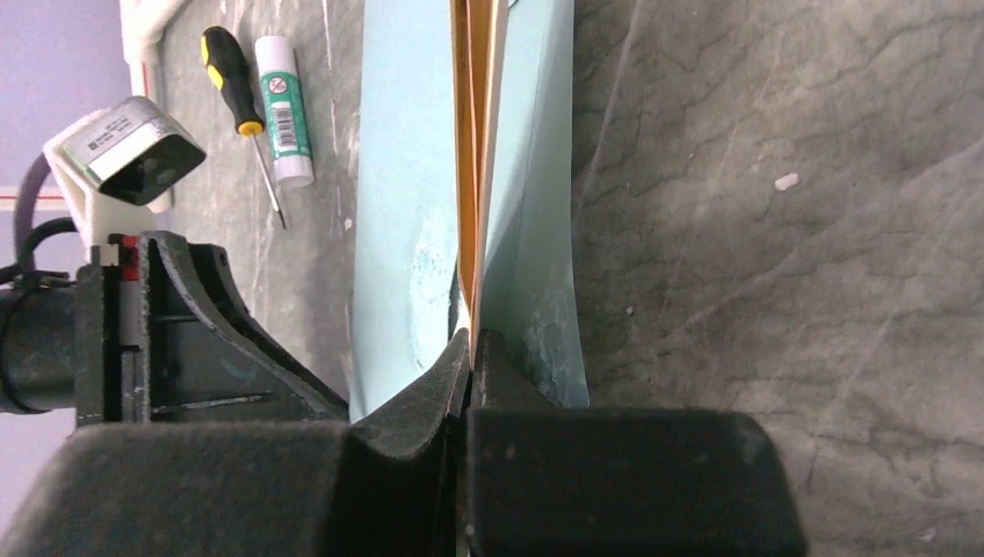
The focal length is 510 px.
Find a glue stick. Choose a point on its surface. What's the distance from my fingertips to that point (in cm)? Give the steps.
Where the fingertips would meet: pixel (481, 339), depth ~ 14.9 cm
Glue stick: pixel (275, 51), depth ~ 27.5 cm
Ahead = object depth - fingertip depth = 27.5 - 14.9 = 12.6 cm
Right of the fingertips ~ -11.8 cm
Down from the fingertips ~ -14.2 cm
Distance = sqrt(ahead**2 + right**2 + down**2) = sqrt(12.6**2 + (-11.8)**2 + (-14.2)**2) = 22.4 cm
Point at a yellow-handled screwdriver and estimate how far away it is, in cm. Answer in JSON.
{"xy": [223, 58], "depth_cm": 33.2}
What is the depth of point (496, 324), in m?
0.15
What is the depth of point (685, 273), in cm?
12.0
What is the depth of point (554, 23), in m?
0.14
